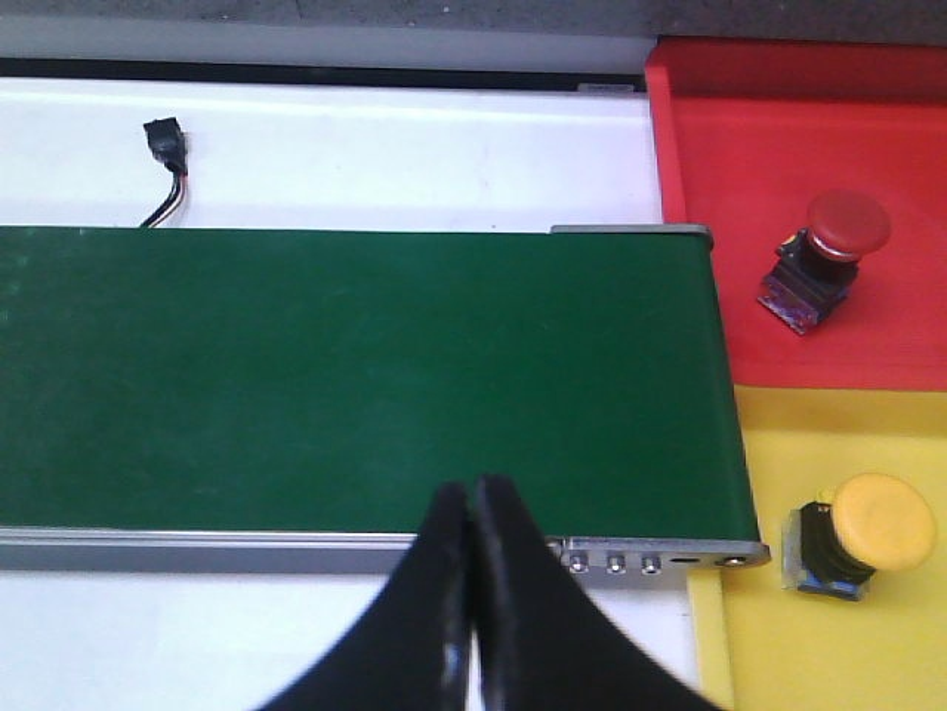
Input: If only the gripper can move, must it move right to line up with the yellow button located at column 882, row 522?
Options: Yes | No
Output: Yes
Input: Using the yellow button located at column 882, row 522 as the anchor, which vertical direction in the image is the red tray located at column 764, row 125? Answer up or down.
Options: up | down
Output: up
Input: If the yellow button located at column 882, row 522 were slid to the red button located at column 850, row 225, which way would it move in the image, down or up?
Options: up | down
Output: up
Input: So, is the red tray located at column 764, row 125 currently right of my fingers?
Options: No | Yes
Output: Yes
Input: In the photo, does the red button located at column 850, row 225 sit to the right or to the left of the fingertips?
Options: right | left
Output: right
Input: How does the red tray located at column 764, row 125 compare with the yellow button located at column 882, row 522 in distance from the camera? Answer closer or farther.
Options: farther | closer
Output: farther
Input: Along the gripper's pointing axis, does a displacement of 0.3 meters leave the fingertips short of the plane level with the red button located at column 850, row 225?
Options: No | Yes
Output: No
